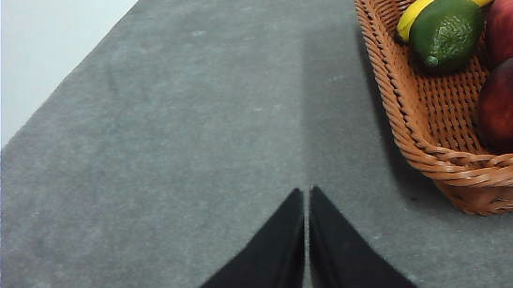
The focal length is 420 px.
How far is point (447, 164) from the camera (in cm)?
20.7
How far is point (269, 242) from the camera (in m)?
0.090
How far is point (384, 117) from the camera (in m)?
0.343
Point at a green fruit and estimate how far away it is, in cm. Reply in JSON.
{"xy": [445, 34], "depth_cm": 33.7}
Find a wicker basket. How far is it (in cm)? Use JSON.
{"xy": [430, 111], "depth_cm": 32.7}
